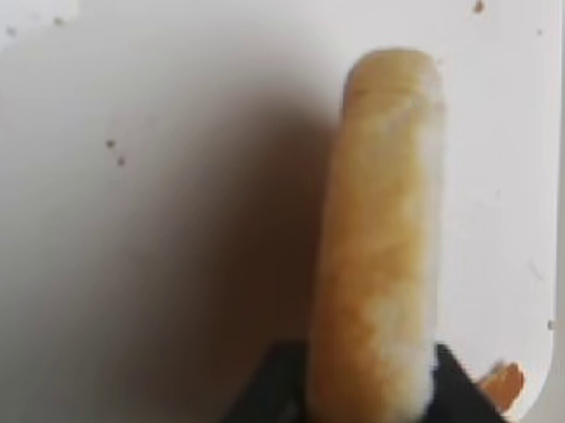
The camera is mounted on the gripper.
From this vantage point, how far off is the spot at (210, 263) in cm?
~15.7 cm
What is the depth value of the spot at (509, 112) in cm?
~21.2 cm
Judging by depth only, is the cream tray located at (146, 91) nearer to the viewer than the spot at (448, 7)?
yes
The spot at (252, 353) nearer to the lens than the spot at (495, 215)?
yes
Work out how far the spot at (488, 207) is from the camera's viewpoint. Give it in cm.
~21.7 cm
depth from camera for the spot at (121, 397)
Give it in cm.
~15.1 cm
